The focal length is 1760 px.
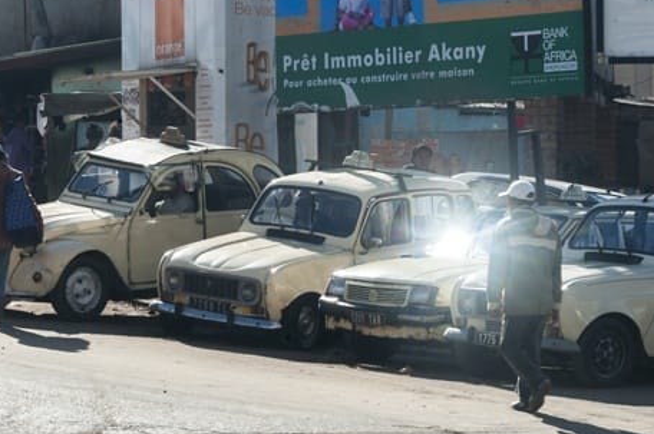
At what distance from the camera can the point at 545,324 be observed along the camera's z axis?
14.2 meters

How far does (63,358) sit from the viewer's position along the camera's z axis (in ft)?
48.5

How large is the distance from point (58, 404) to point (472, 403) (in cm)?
332

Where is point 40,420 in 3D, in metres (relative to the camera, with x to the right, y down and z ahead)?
(-1.85, 1.31, 11.35)

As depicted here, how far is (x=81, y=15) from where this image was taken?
127ft

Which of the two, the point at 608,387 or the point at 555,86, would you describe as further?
the point at 555,86

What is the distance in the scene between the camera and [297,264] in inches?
663

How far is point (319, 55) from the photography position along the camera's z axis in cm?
2627

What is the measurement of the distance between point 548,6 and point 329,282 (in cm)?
785

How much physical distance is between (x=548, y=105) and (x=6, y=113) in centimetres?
1585

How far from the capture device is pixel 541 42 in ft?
76.0

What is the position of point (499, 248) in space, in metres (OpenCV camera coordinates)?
(1.28, 0.23, 13.12)

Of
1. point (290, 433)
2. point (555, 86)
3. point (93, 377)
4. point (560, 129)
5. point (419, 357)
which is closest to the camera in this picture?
point (290, 433)

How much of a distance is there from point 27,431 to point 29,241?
6499 millimetres

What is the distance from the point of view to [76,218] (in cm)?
1873

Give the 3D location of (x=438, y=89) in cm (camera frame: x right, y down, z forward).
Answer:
(155, -178, 2463)

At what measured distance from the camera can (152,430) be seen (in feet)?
36.5

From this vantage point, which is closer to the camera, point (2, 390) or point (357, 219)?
point (2, 390)

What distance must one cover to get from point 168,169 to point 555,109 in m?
9.24

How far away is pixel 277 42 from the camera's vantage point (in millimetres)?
26830

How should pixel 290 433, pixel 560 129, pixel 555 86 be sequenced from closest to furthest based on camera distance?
1. pixel 290 433
2. pixel 555 86
3. pixel 560 129

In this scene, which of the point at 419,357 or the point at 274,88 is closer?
the point at 419,357

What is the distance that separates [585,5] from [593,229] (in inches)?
291
